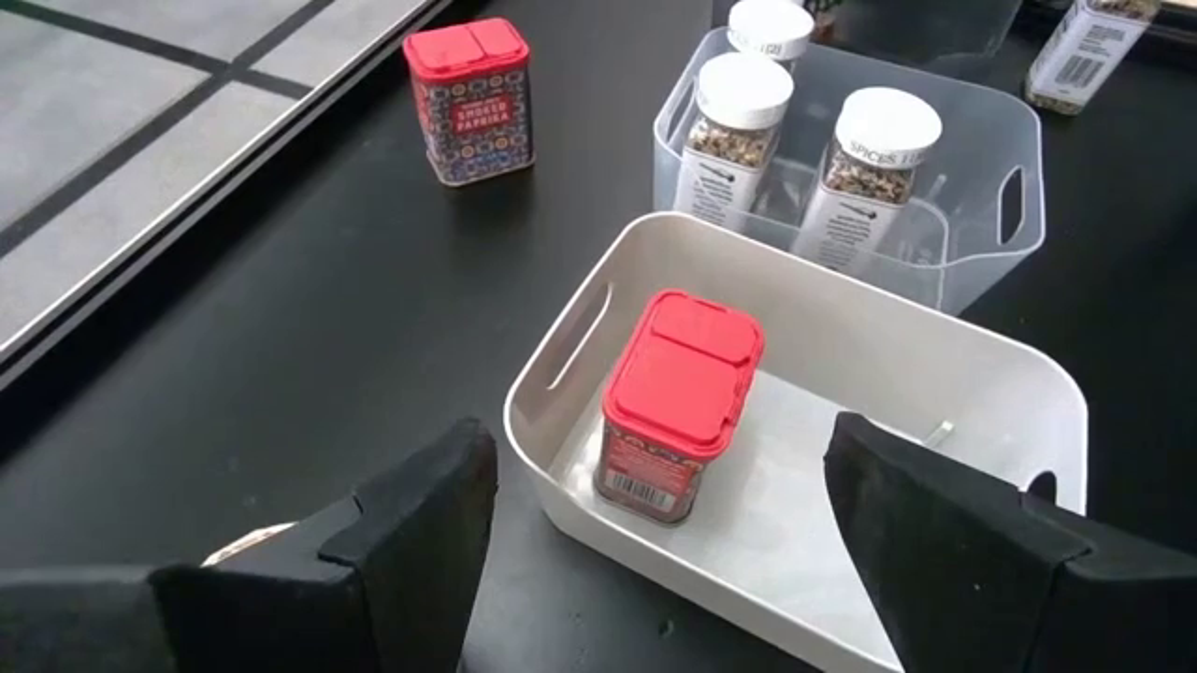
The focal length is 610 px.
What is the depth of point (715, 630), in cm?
25.3
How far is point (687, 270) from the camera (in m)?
0.29
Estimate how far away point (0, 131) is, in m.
1.43
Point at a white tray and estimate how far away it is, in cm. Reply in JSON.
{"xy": [874, 356], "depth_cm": 27.9}
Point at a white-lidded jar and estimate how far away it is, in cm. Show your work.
Pixel: (745, 85)
Endpoints: (692, 124), (772, 150)
Size in pixels = sqrt((772 - 692)^2 + (150 - 124)^2) = 84 px
Actual size ≈ 4.2 cm
Depth = focal length * actual size / size in pixels = 610 * 4.2 / 84 = 30.5 cm
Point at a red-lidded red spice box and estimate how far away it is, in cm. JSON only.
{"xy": [676, 393], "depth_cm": 21.8}
